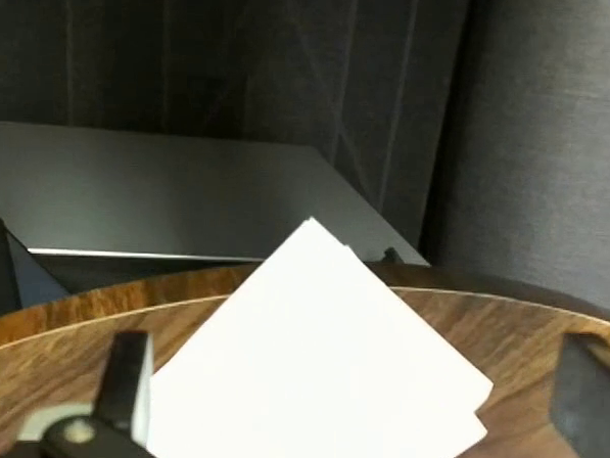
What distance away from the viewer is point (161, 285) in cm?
28.5

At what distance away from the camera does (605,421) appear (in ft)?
0.48

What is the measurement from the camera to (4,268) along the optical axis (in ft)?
2.03

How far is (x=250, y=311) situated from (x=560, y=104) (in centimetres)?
88.8

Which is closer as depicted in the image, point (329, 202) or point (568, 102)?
point (329, 202)

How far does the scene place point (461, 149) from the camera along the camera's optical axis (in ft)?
4.04

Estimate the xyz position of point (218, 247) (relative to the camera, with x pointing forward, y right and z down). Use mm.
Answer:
(810, -95, 21)

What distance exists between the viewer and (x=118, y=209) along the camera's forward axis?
867 millimetres

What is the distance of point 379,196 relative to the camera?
4.479ft

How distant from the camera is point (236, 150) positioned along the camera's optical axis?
1.15 metres

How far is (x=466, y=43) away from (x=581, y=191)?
1.094ft

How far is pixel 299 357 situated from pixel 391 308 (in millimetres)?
41

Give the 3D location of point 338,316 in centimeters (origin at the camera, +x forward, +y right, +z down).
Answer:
(29.3, 1.3, 3.4)

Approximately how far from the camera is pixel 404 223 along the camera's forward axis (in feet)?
4.58

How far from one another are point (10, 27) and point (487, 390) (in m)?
1.04

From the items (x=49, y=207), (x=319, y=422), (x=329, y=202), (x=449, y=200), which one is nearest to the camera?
(x=319, y=422)

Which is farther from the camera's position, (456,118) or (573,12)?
(456,118)

